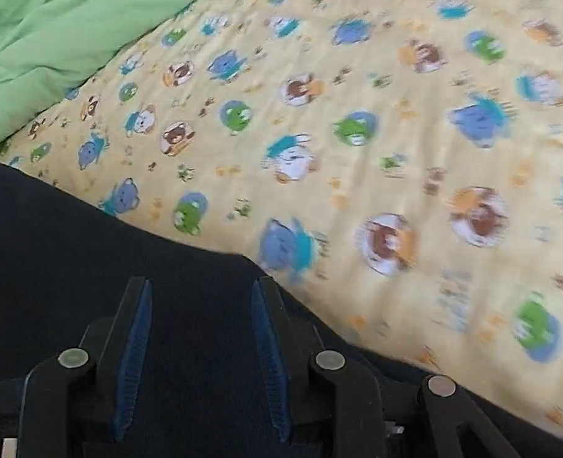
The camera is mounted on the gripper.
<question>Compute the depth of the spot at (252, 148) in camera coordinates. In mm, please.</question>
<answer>Depth: 231 millimetres.</answer>
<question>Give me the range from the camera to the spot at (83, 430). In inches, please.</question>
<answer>That's 2.5 inches.</answer>
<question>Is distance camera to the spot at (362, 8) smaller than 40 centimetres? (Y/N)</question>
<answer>Y</answer>
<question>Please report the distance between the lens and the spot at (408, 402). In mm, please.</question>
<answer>Maybe 79 millimetres.</answer>
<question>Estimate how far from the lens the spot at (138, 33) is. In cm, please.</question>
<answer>It's about 33.7 centimetres away.</answer>
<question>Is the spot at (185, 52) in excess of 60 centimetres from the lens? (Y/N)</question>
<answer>N</answer>
